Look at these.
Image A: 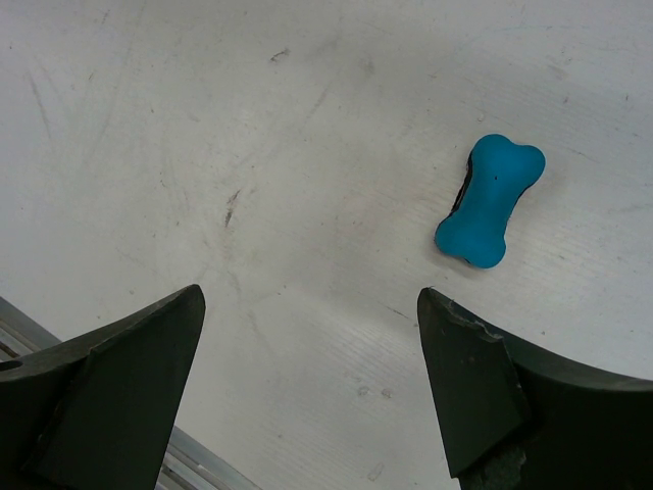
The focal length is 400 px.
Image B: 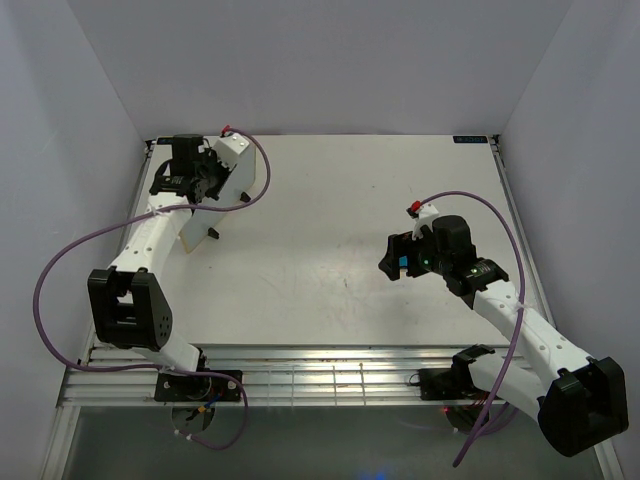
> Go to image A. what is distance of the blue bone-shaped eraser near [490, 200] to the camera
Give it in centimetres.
22.1
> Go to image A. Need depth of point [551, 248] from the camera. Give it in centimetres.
23.1
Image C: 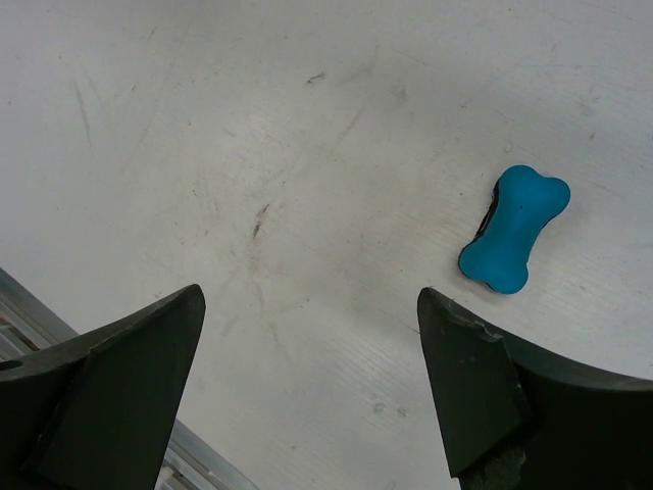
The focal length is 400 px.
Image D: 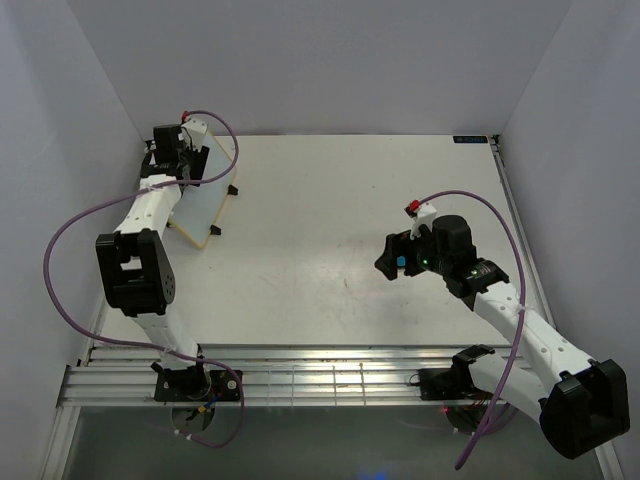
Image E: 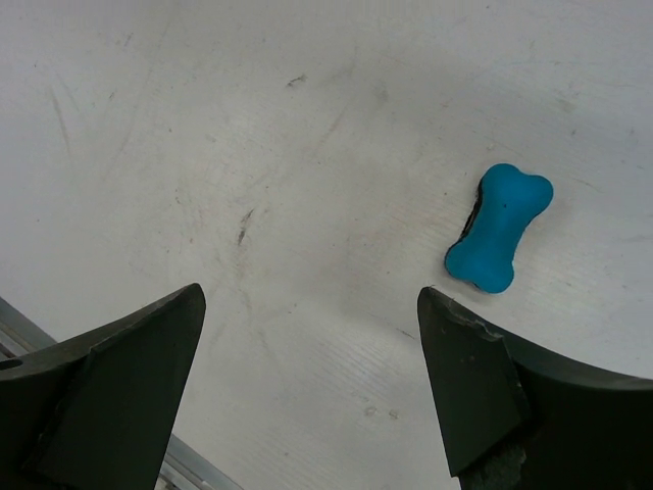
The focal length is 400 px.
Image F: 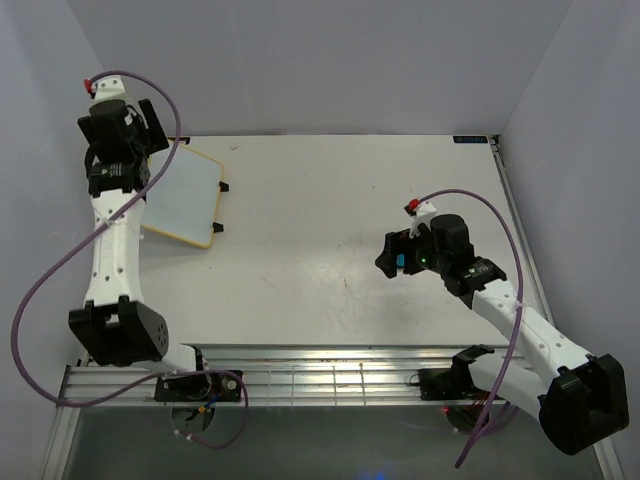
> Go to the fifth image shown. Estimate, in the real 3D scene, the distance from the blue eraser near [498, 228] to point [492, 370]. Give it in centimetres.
16.1
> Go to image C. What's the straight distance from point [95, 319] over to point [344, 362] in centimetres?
21.6
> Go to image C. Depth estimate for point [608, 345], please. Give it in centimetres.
22.9
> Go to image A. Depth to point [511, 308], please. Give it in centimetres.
23.7
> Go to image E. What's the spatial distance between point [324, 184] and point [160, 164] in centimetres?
13.6
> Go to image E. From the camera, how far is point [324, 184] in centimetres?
27.8
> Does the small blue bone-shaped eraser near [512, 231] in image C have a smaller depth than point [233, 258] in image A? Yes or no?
Yes.
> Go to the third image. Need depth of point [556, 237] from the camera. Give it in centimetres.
24.0
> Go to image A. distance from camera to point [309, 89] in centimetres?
27.0
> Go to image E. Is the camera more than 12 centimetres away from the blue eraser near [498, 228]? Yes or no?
Yes.
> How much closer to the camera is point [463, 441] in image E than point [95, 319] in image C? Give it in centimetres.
23.1
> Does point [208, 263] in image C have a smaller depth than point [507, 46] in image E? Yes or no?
No.
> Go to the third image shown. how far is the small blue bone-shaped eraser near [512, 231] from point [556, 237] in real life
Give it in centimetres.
3.5
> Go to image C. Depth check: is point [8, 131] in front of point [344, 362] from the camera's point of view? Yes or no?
No.
